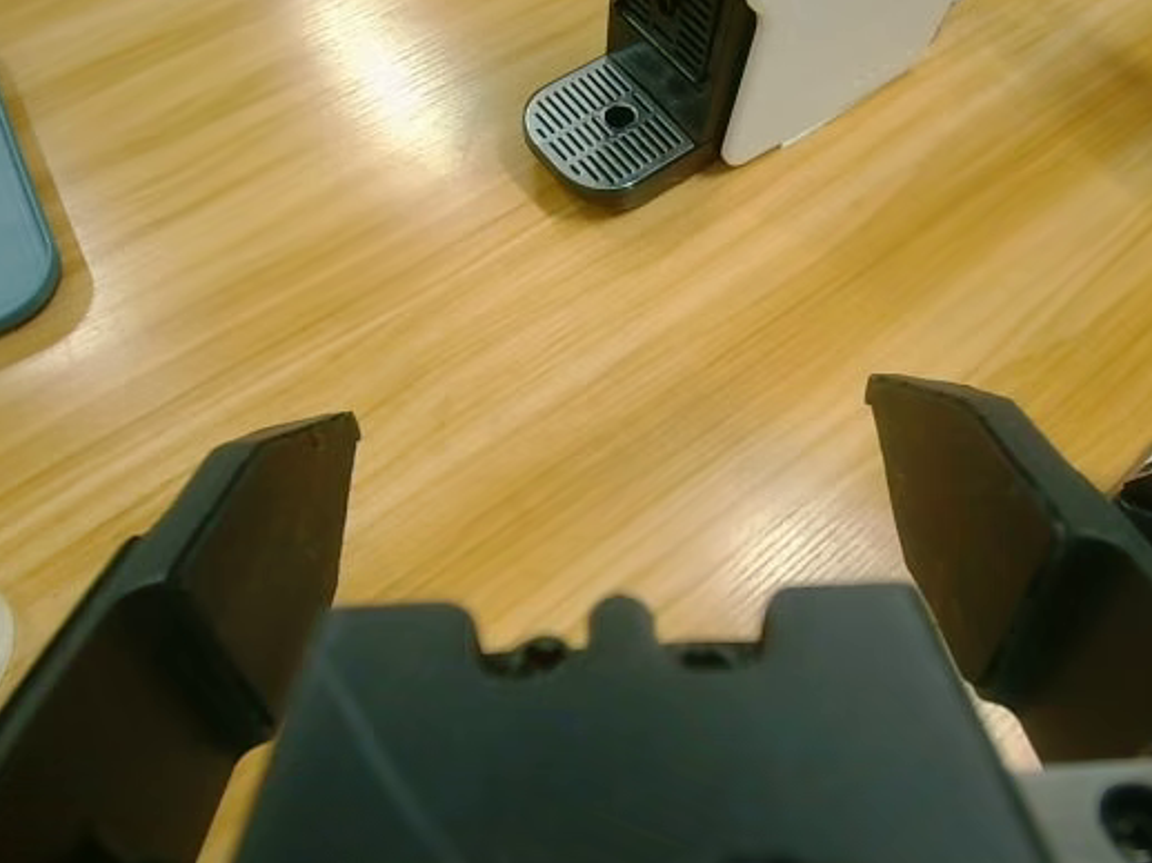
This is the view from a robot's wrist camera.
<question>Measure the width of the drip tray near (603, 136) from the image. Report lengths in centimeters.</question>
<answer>Best guess: 8.9 cm.</answer>
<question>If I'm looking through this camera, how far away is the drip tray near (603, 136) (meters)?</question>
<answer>I'd estimate 0.369 m.</answer>
